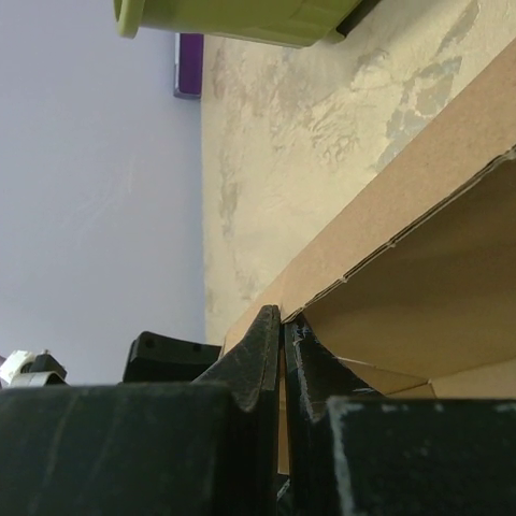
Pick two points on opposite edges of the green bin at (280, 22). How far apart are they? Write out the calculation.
Physical span ≈ 15.2 cm
Edge pixels: (117, 23), (338, 23)
Span in pixels = 338 − 117 = 221 px
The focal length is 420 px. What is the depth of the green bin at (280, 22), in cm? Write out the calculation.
Distance = focal length × physical span / span in pixels = 420 × 15.2 / 221 = 28.9 cm
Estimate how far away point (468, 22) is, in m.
0.230
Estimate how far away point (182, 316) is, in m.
0.755
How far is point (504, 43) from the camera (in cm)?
21.0
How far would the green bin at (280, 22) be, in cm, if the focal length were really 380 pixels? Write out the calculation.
Distance = focal length × physical span / span in pixels = 380 × 15.2 / 221 = 26.1 cm
